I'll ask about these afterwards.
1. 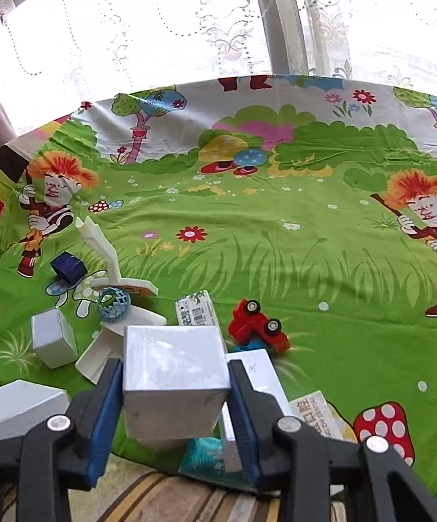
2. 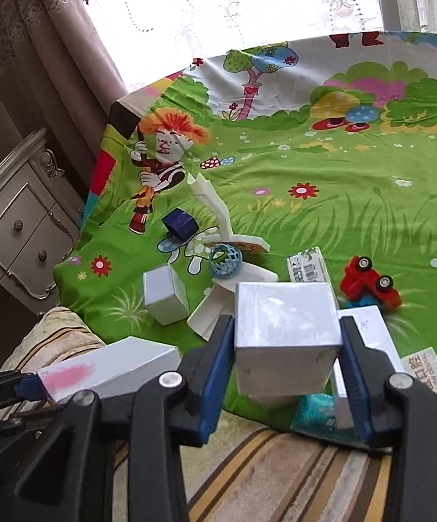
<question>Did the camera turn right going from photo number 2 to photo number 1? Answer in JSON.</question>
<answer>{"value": "yes"}</answer>
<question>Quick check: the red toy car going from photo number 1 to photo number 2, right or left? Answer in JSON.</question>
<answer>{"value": "right"}</answer>
